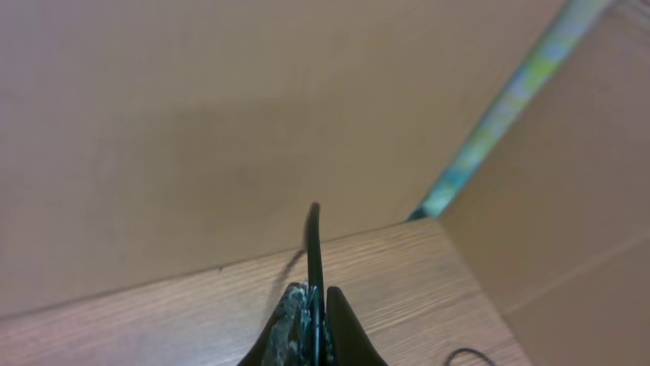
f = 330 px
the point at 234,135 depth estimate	0.34 m
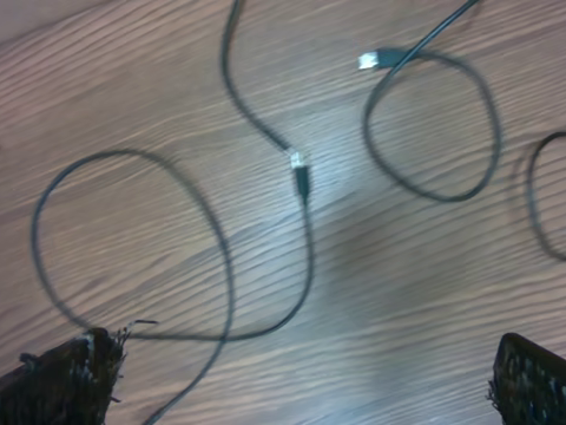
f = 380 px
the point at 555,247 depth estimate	0.32 m
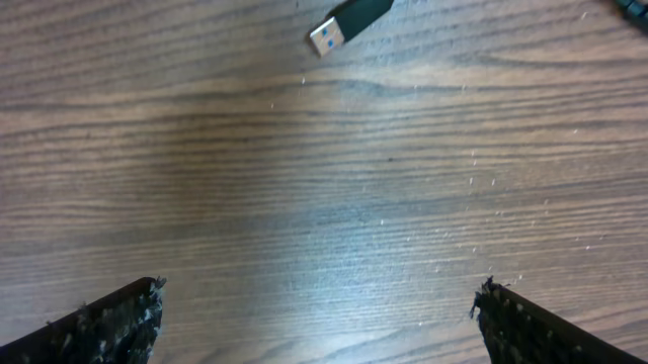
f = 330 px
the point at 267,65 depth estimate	0.16 m
